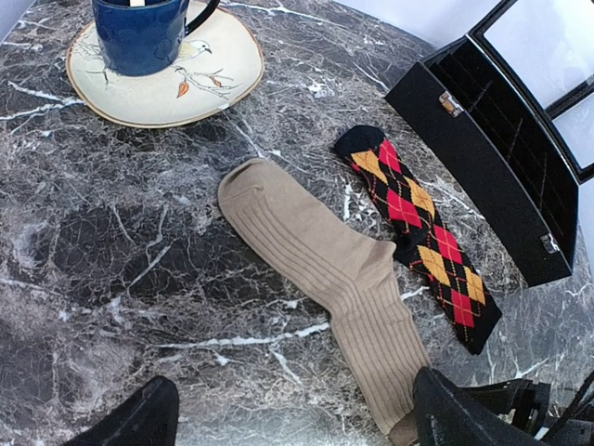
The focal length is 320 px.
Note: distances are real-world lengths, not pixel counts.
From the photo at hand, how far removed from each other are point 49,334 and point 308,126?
0.990ft

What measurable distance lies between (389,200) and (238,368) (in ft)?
0.710

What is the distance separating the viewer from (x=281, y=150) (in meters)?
0.299

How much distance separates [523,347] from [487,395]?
0.690ft

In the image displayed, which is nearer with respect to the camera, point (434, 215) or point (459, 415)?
point (459, 415)

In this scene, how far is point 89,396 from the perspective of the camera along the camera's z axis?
17.3cm

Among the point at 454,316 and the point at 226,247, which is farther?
the point at 454,316

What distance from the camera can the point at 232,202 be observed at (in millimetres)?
252

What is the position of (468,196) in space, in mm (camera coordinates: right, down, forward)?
(240, -36, 379)

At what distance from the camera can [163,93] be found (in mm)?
264

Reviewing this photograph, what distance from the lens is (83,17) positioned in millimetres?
275

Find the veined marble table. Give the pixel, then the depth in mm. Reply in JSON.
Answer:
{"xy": [111, 260], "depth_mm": 213}

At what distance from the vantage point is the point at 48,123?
0.225m

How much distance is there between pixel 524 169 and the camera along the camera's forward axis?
0.411 metres

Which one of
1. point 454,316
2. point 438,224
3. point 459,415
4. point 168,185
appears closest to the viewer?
point 459,415

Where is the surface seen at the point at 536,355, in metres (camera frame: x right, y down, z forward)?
(0.361, 0.191, 0.338)

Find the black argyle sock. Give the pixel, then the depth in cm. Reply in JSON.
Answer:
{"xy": [419, 237], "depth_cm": 29.6}

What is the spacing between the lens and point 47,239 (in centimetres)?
19.8
